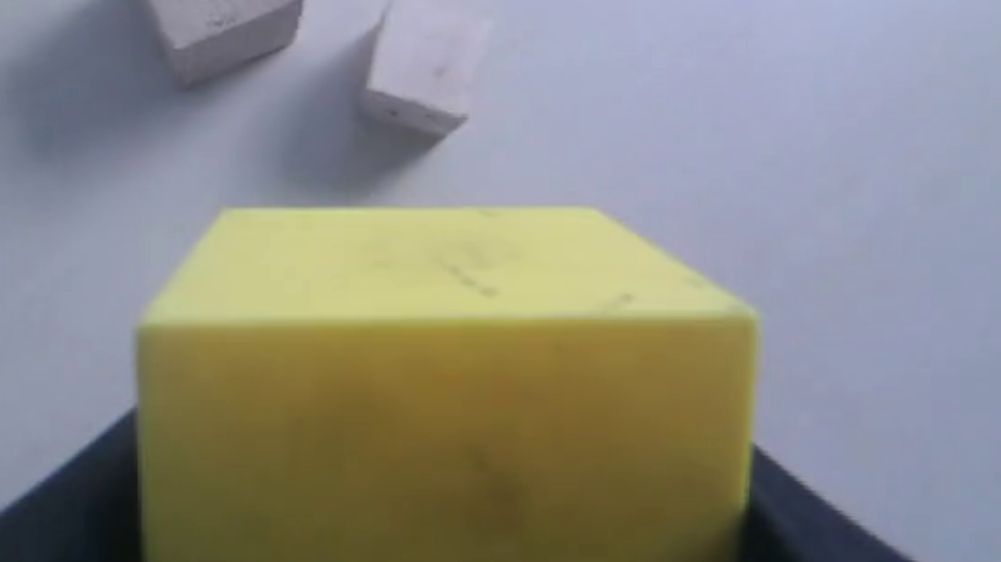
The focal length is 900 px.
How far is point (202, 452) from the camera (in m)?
0.086
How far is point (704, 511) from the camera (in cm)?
9.2
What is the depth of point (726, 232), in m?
0.400
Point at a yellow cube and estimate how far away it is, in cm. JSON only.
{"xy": [445, 438], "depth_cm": 8.8}
